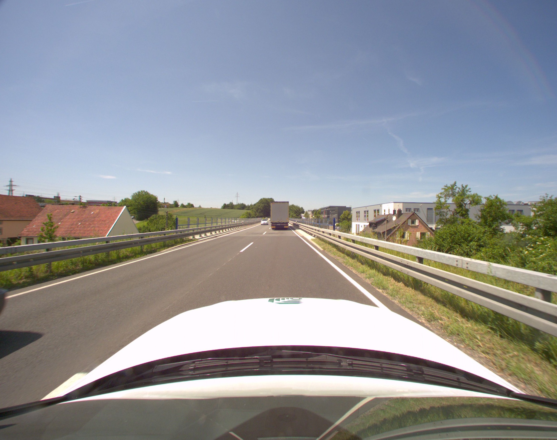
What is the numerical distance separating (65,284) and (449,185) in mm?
25756

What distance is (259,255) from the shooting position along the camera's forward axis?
886cm

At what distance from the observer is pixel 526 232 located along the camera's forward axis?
13.2m

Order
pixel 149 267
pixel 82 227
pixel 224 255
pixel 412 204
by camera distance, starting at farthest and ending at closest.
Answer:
1. pixel 412 204
2. pixel 82 227
3. pixel 224 255
4. pixel 149 267

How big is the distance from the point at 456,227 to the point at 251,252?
666 inches

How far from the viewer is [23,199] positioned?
48.1 m

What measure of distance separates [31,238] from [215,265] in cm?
449

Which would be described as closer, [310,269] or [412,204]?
[310,269]

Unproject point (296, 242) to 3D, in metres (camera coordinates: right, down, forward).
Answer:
(1.00, 1.58, 14.34)

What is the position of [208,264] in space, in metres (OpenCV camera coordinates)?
(-2.60, 1.58, 7.29)

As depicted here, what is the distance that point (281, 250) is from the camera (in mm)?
10492

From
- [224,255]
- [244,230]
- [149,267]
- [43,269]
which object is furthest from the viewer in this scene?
[244,230]

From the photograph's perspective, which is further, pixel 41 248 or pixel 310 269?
pixel 310 269

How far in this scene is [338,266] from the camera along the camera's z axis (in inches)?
267

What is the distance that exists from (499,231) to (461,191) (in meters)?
4.31

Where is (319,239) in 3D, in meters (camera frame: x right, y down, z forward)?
(2.58, 1.41, 14.34)

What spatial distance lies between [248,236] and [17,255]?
15.9 m

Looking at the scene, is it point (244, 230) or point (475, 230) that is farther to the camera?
point (244, 230)

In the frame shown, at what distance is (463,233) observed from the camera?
16.1 metres

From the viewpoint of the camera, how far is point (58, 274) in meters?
3.34

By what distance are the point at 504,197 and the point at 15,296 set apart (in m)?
23.9

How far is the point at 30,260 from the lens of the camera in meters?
3.02

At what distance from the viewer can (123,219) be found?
41.1 metres
